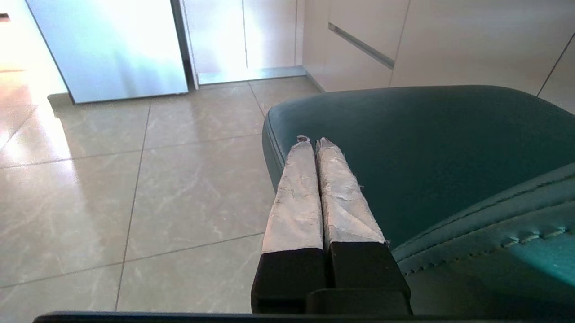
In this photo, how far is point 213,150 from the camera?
4.517 feet

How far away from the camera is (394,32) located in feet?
2.568

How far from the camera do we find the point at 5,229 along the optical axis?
0.936m

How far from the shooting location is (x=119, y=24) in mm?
1362

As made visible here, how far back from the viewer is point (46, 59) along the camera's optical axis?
52.37 inches

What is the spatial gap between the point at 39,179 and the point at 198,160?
61.3 centimetres

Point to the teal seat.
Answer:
(449, 148)

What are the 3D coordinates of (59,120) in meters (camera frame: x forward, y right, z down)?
(1.505, -1.201, -0.236)

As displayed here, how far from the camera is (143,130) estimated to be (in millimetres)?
1477

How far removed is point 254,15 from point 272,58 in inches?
10.62

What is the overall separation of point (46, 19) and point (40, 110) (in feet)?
1.822

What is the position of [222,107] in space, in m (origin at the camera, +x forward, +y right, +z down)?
(1.731, -0.396, -0.348)

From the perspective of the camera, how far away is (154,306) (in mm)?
769

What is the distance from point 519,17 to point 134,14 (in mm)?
1503

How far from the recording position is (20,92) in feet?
5.652

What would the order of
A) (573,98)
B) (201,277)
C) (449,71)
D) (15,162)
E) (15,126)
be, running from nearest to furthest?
(573,98)
(449,71)
(201,277)
(15,162)
(15,126)

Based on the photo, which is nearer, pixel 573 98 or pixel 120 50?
pixel 573 98

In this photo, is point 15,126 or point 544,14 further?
point 15,126
